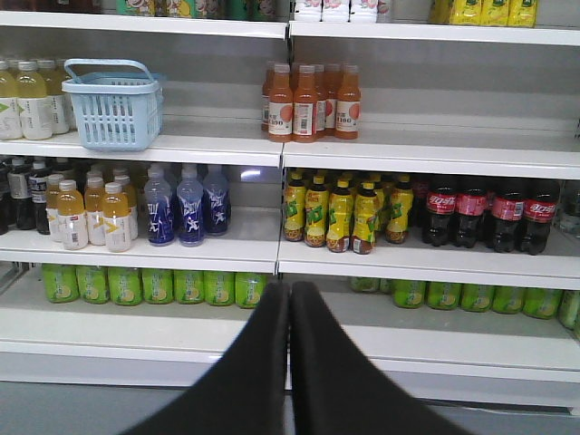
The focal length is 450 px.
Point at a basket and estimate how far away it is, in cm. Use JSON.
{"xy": [118, 106], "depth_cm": 100.7}
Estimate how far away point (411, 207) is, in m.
1.35
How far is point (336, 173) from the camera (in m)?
1.24
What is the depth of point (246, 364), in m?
0.08
